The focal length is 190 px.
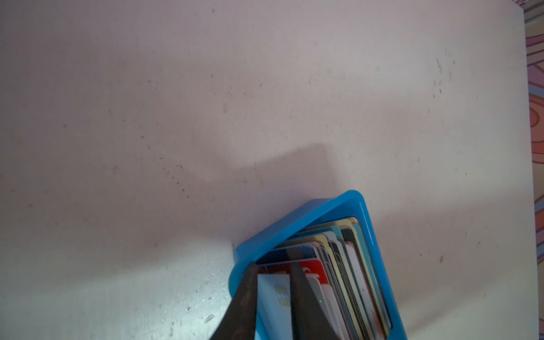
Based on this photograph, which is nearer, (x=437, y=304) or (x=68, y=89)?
(x=68, y=89)

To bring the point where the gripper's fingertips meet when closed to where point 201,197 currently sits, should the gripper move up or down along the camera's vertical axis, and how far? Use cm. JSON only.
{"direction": "up", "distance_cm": 3.2}

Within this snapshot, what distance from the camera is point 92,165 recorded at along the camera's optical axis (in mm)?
102

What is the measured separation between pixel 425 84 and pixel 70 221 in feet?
1.10

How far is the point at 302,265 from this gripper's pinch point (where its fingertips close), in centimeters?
2.1

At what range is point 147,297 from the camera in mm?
111

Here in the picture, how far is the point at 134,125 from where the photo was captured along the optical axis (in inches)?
4.32

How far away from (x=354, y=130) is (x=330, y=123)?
0.094 feet

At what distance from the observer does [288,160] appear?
0.490 feet

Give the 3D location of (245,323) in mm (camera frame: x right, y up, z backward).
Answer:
(-9, -47, -61)

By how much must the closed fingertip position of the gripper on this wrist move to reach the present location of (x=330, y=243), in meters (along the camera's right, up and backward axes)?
(0.035, 0.008, -0.020)

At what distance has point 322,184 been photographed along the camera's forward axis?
0.16 meters

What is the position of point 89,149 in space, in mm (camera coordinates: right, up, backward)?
(-99, 9, -102)

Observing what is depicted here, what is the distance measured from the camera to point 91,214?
0.10 m

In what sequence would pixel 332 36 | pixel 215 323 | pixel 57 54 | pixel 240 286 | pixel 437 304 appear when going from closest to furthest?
pixel 240 286 < pixel 57 54 < pixel 215 323 < pixel 332 36 < pixel 437 304

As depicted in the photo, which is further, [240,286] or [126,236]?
[126,236]

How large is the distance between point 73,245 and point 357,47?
0.25 m

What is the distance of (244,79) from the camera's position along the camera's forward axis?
13.7 cm

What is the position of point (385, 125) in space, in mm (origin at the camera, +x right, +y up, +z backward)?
(115, 40, -196)

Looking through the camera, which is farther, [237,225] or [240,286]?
[237,225]

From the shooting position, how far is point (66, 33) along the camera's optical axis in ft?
0.33

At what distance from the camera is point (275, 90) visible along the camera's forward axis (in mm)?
146

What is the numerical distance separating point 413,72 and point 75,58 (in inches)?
11.56

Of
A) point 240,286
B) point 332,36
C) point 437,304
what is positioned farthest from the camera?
point 437,304

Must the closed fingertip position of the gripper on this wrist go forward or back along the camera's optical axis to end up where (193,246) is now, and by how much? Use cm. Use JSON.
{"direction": "forward", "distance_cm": 2.7}

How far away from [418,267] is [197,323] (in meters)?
0.23

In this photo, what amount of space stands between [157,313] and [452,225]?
1.059 ft
